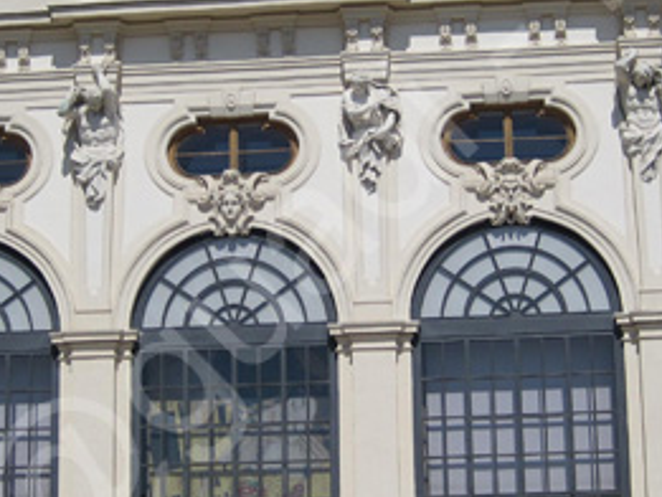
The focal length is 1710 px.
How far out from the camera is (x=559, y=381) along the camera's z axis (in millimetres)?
24355

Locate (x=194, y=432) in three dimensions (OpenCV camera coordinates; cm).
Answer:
(-195, 262, 2452)

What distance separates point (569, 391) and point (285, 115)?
5777mm

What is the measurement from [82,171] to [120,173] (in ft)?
1.82

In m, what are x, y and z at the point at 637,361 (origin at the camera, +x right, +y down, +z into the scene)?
(4.31, 1.59, 23.98)

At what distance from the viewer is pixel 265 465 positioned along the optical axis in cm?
2434

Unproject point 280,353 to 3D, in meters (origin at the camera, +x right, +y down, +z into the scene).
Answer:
(-0.73, 1.51, 24.67)

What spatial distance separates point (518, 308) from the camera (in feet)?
80.7

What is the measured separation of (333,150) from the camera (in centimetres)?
2504

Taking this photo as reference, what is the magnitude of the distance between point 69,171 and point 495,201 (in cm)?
628

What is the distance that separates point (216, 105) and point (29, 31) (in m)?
3.11

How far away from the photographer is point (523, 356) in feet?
80.2

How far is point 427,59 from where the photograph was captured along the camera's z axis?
994 inches

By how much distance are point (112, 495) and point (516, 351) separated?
605cm

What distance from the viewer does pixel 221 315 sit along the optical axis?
24.8 meters

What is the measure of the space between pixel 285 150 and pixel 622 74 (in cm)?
506

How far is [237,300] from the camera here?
24878 mm

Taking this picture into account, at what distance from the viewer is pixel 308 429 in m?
24.4
